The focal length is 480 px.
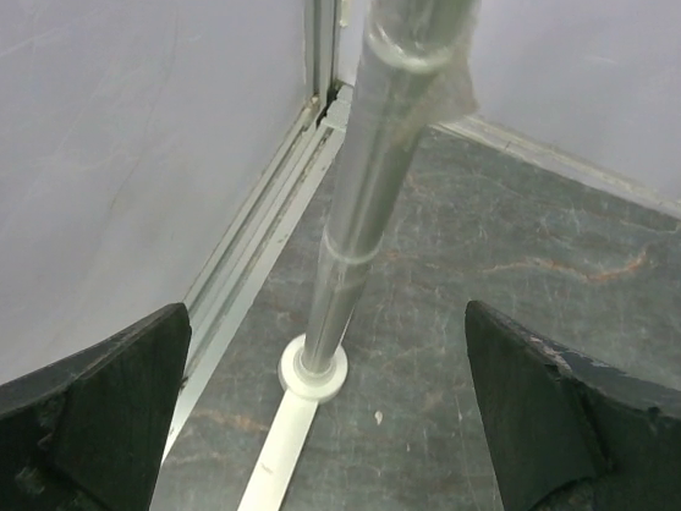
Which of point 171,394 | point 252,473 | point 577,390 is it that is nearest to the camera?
point 577,390

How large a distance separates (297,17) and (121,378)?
47.7 centimetres

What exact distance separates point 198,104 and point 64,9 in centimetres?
15.2

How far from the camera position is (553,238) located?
500mm

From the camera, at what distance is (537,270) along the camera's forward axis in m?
0.48

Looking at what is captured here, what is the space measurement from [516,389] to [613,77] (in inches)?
17.16

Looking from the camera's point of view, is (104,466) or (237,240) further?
(237,240)

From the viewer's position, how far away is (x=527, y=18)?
431 mm

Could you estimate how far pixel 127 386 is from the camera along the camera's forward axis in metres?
0.10

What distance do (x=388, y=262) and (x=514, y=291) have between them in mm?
127

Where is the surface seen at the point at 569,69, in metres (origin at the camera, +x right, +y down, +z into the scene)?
(0.217, -0.177, 0.450)

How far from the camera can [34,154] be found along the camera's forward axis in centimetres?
25.2

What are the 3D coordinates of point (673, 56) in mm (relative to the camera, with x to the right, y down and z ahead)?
(279, -167, 398)

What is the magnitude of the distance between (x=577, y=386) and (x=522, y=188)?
48.0 centimetres

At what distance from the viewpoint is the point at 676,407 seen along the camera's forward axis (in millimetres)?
70

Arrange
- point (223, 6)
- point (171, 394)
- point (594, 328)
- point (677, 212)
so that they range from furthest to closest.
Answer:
point (677, 212), point (594, 328), point (223, 6), point (171, 394)

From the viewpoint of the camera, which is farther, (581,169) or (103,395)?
(581,169)

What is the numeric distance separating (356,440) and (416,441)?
51 millimetres

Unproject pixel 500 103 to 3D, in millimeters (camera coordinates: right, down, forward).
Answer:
(174, -165, 517)

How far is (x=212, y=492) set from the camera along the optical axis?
1.252ft

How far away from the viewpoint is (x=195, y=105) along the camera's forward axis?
379mm

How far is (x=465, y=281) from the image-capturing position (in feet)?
1.55

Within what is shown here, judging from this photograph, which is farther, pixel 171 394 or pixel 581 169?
pixel 581 169
